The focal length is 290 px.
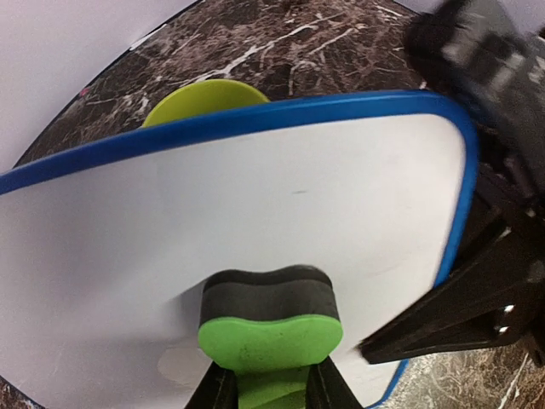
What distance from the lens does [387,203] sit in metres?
0.077

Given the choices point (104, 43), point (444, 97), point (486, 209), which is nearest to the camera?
point (444, 97)

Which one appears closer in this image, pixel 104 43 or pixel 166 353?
pixel 166 353

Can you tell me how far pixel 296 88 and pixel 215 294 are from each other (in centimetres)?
25.9

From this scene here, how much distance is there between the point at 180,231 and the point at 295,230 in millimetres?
31

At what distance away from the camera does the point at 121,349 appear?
101 mm

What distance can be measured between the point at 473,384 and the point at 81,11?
0.583 meters

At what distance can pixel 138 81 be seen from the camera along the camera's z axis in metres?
0.306

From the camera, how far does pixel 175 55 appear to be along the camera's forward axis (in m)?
0.315

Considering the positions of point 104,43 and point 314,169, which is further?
point 104,43

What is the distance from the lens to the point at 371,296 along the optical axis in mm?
94

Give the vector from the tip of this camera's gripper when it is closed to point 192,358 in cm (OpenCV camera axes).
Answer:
(-3.2, 0.7, 1.2)

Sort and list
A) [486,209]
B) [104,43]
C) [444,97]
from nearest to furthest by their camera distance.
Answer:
1. [444,97]
2. [486,209]
3. [104,43]

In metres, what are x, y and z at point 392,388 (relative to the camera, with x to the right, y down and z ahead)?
(0.080, 0.115, 0.147)

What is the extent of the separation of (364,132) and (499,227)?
7.1 centimetres

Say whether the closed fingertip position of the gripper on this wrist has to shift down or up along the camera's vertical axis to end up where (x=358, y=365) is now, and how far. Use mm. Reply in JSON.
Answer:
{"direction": "down", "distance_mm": 23}

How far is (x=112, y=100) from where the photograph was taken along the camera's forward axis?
300 millimetres

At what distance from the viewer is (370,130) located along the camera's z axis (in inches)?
2.63

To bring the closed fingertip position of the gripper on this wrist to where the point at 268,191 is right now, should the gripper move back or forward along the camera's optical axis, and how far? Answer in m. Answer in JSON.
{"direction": "back", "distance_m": 0.020}

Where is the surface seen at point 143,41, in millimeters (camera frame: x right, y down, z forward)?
(-170, -230, 341)

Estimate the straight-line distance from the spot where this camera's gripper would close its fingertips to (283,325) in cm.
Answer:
3.5

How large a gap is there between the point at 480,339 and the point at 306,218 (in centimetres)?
10.3

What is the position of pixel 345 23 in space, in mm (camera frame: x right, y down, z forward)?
(105, -237, 321)

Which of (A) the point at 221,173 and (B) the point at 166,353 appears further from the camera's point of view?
(B) the point at 166,353

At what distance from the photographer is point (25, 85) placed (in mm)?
260

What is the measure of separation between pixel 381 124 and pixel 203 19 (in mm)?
376

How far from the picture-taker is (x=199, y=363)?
10.6cm
